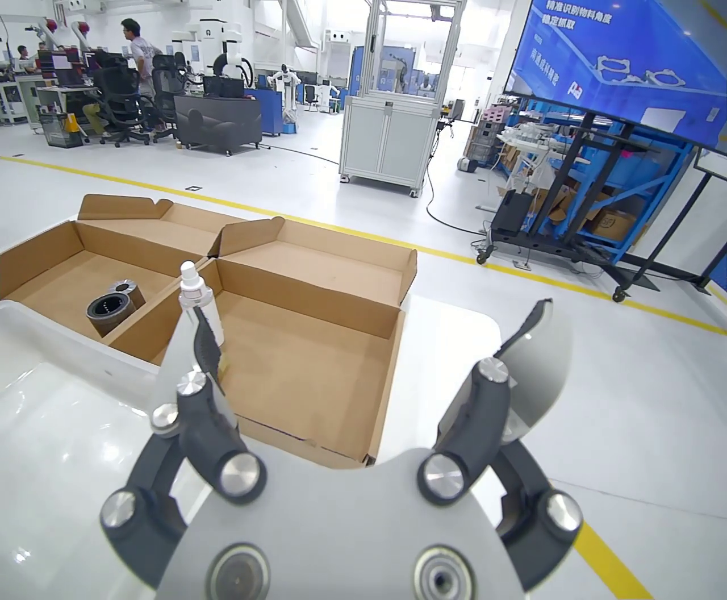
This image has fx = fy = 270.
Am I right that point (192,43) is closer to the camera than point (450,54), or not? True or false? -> False
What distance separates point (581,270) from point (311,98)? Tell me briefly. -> I get 6.14 m.
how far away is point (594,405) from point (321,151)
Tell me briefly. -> 4.14 m or so.
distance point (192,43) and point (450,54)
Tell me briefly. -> Around 3.72 m, point to point.
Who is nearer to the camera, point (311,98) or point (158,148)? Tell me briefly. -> Point (158,148) is closer.
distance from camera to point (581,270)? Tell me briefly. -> Maybe 1.96 m.
